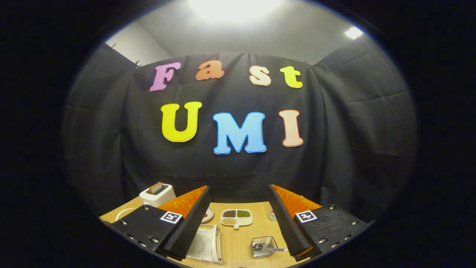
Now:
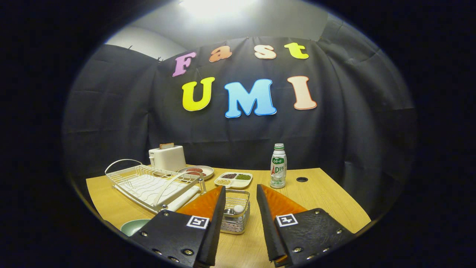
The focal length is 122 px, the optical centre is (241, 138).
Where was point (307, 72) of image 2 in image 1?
[299, 105]
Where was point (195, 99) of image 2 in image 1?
[177, 128]
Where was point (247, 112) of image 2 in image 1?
[238, 149]
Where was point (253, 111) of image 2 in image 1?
[243, 148]
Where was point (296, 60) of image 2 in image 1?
[290, 89]
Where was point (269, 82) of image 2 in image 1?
[262, 116]
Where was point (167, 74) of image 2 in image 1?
[144, 87]
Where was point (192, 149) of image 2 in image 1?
[178, 183]
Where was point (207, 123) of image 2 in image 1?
[193, 157]
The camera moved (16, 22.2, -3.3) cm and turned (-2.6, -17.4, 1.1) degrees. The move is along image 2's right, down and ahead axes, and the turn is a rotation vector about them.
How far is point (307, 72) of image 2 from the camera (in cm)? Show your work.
In image 1: (299, 105)
Lens distortion: too large to triangulate
Depth ≈ 64.0 cm
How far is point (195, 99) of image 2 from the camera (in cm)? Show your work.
In image 1: (177, 128)
Lens distortion: too large to triangulate
Depth ≈ 81.0 cm
